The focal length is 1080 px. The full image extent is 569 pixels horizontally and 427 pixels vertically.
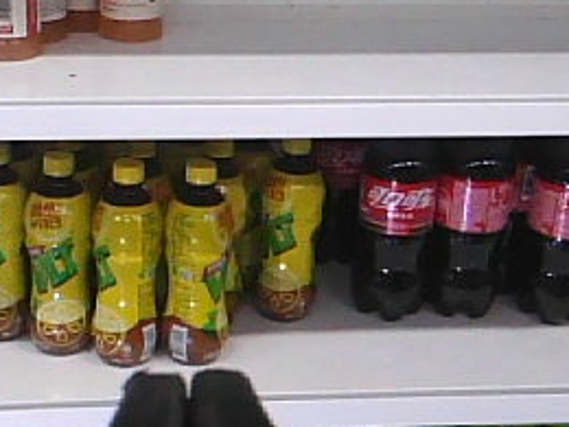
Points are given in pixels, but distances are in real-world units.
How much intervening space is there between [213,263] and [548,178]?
0.368 metres

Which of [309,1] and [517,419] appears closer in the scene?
[517,419]

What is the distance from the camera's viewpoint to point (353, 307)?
1.195m

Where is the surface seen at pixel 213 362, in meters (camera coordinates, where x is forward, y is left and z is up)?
(1.071, 0.071, -0.147)

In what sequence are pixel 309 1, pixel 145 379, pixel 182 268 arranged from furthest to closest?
pixel 309 1 > pixel 182 268 > pixel 145 379

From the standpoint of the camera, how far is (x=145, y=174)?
3.326ft

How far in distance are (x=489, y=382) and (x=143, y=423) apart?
1.019 metres

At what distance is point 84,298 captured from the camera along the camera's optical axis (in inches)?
41.42

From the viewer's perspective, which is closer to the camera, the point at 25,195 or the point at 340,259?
the point at 25,195

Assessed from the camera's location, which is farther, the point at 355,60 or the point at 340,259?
the point at 340,259

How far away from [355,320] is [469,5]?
38.7 cm

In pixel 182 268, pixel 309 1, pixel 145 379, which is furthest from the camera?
pixel 309 1

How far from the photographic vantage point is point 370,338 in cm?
114.4

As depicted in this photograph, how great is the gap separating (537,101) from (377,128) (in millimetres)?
140

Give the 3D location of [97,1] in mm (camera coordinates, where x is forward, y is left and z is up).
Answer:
(1062, 186, 211)

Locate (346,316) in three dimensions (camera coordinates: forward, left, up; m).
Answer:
(1.180, -0.065, -0.111)

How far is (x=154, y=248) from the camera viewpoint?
3.356 ft

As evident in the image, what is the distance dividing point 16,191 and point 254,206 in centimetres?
25.3

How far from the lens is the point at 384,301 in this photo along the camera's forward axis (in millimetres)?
1167

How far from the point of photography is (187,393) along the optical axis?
113mm

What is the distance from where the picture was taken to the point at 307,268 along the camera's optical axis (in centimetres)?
114.4

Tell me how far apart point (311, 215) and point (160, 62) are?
237 mm

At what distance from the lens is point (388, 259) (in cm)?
114.9
